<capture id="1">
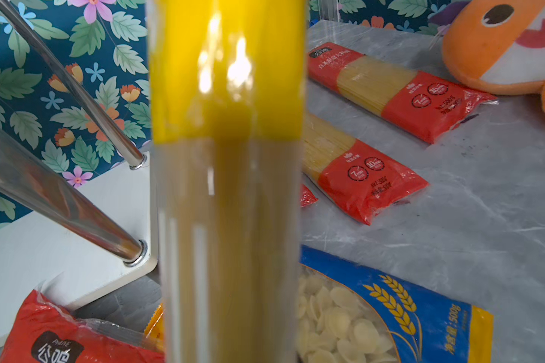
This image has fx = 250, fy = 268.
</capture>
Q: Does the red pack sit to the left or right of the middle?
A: right
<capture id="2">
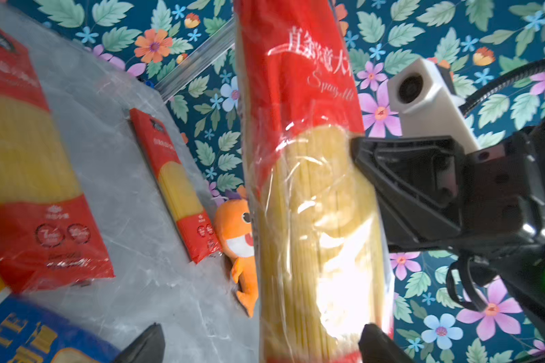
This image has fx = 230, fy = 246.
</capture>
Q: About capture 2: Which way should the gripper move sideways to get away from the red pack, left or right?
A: right
